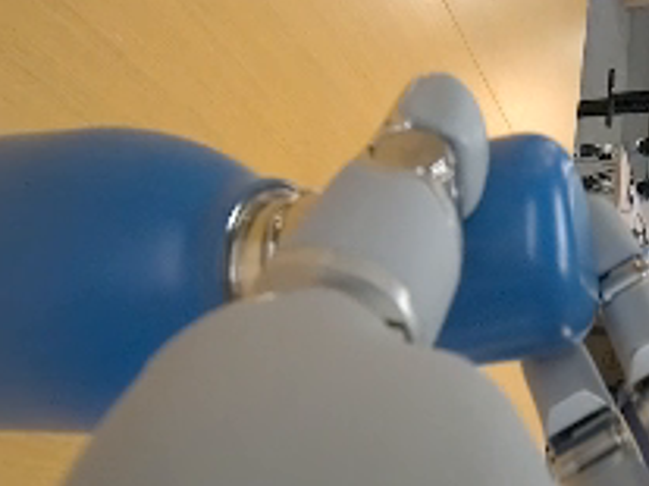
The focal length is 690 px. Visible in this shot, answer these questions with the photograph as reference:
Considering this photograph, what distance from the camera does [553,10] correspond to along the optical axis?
1113 mm

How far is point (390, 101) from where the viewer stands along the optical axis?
658mm

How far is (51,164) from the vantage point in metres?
0.176

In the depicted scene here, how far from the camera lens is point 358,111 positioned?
2.010 ft

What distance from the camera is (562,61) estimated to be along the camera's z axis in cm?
115.5

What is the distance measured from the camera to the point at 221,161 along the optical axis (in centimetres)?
17.4

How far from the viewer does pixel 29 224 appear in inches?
6.62

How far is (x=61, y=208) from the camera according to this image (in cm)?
16.6

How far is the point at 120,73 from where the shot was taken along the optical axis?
0.426 metres

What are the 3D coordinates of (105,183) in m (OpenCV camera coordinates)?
(-0.040, -0.009, 0.166)

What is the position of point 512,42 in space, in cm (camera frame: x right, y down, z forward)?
(24.9, -24.7, 94.1)
